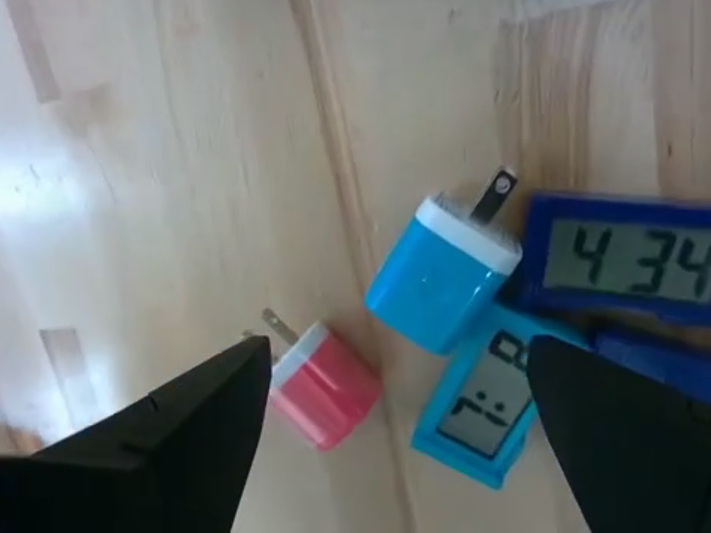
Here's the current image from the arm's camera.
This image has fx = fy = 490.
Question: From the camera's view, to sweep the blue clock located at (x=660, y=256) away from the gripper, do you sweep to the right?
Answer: Yes

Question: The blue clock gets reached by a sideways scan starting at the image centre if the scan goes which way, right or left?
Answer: Right

